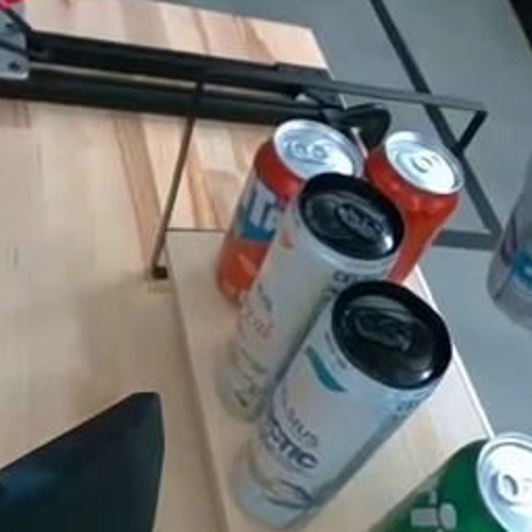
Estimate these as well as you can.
**Question:** Suppose one were moved onto the camera's line of sight to the other, both keeping their distances. Which of the black-topped can at 370,359 or the red soda can at 305,151 would do the blocking?
**Answer:** The black-topped can

**Question:** In OpenGL-style texture coordinates with v = 0 at the bottom of the image, which has the smaller v, the black-topped can at 370,359 or the red soda can at 305,151?
**Answer:** The black-topped can

